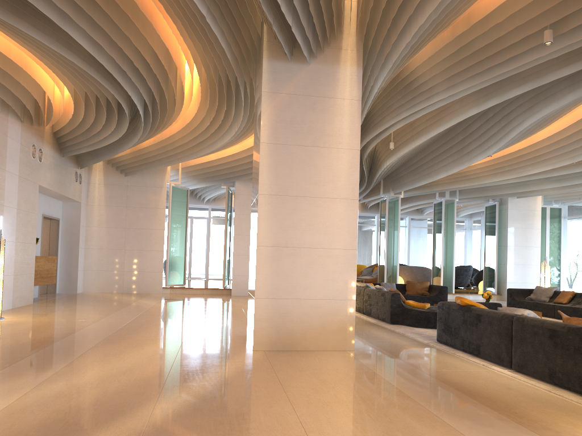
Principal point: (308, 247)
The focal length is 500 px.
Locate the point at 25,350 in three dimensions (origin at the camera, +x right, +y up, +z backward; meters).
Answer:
(-3.13, -1.14, -5.56)

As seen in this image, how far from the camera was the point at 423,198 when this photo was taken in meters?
19.1

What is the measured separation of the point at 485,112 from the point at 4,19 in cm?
770

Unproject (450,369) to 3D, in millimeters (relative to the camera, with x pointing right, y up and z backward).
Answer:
(1478, -1279, -5246)

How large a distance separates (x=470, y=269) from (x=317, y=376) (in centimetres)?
1721

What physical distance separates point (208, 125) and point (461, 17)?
5959 millimetres

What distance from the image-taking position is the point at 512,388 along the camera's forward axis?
4504mm

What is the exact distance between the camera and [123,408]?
3.54m

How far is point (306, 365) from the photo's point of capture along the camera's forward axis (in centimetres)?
525

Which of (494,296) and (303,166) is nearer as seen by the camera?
(303,166)

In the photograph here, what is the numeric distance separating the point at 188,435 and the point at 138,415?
0.55m

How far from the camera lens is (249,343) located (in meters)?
6.51

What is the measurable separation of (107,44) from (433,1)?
3918 mm

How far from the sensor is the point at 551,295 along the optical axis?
12.2 m

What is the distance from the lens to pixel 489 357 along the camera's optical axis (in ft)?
18.5

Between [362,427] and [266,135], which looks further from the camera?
[266,135]

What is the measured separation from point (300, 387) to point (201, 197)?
1770 centimetres

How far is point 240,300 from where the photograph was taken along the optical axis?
44.7ft

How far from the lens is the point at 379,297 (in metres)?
9.57

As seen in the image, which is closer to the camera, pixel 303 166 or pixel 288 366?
pixel 288 366

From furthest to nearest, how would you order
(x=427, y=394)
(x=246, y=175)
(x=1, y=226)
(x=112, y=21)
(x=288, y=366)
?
(x=246, y=175) > (x=1, y=226) > (x=112, y=21) > (x=288, y=366) > (x=427, y=394)

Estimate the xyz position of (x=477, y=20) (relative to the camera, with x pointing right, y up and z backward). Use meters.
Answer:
(1.95, 2.61, -5.80)

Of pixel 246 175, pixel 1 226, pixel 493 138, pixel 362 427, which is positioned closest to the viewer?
pixel 362 427
